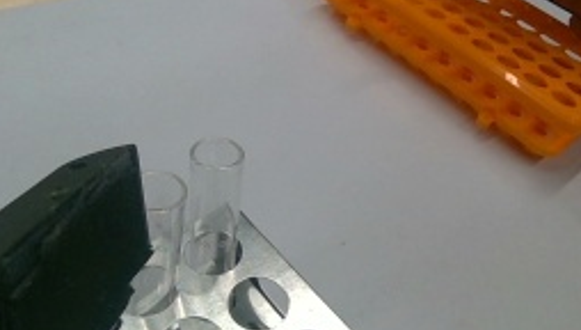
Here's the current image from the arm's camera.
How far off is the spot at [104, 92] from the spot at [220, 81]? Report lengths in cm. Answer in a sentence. The distance separating the spot at [220, 81] and the spot at [104, 92] is roughly 7.4 cm.
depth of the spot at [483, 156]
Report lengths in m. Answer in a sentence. From the viewpoint of this photo, the spot at [483, 156] is 0.331 m away.
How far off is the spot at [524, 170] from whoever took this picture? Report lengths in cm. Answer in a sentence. From the lens, the spot at [524, 170] is about 32.8 cm away.
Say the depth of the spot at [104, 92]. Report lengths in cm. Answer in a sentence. From the viewpoint of this photo, the spot at [104, 92] is 32.2 cm away.
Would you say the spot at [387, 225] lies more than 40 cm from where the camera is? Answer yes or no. No
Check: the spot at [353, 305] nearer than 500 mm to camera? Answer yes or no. Yes
